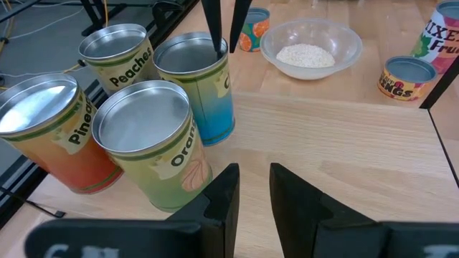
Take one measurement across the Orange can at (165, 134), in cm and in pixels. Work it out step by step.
Actual size ≈ 6.0 cm
Opposite edges: (124, 172), (191, 112)
Size in the image = sqrt((191 - 124)^2 + (172 - 112)^2) = 90 px
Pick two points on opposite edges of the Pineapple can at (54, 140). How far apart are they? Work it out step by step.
Actual size ≈ 11.2 cm
Opposite edges: (29, 78), (76, 192)
Size in the image = sqrt((76 - 29)^2 + (192 - 78)^2) = 123 px
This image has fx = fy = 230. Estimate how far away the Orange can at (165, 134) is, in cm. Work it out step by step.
Depth = focal length * actual size / size in the image = 230 * 6.0 / 90 = 15.3 cm
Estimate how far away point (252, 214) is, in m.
0.20
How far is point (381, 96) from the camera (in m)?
0.35
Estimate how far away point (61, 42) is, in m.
2.51
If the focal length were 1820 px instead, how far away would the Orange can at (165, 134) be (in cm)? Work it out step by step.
Depth = focal length * actual size / size in the image = 1820 * 6.0 / 90 = 121.3 cm
